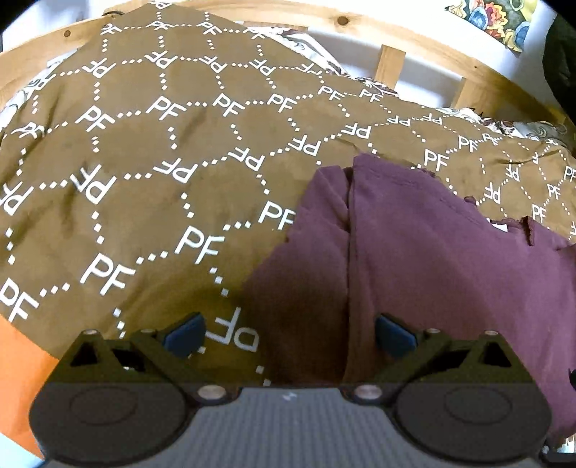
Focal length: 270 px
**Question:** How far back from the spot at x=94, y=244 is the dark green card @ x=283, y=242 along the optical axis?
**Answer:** I don't see a dark green card.

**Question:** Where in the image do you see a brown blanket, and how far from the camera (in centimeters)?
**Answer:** x=144, y=162, 18.9 centimetres

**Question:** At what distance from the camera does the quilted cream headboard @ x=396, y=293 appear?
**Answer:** I can't see the quilted cream headboard here.

